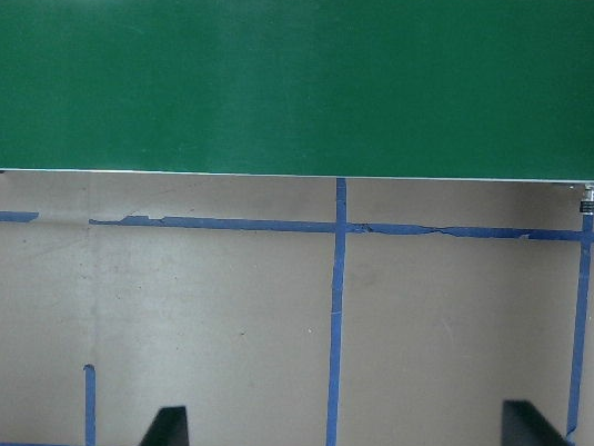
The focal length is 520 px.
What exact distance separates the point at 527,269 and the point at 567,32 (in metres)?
0.216

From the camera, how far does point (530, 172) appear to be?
16.55 inches

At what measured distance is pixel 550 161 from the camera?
0.419 meters

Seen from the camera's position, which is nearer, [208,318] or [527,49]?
[527,49]

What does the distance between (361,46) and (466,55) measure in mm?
85

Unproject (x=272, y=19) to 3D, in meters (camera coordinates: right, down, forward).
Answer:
(-0.020, -0.166, 0.424)

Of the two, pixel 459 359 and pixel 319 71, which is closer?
pixel 319 71

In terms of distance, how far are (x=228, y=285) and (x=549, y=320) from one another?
317 millimetres

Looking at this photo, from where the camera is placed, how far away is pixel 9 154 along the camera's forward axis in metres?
0.440

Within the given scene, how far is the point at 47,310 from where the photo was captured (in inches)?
20.56

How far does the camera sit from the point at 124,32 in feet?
1.414

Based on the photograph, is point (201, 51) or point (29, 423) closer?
point (201, 51)

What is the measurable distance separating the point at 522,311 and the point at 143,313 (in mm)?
374

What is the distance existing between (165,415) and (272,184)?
378 millimetres

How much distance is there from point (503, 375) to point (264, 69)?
0.368m

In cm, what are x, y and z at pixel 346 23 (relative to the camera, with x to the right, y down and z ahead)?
(4.1, -16.2, 42.1)

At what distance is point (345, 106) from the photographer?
0.425m

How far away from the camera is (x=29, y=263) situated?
0.520 m

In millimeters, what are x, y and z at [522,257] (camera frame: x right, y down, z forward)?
(219, 33, 498)

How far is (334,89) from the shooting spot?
0.425 metres

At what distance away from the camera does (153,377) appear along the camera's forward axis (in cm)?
52.2
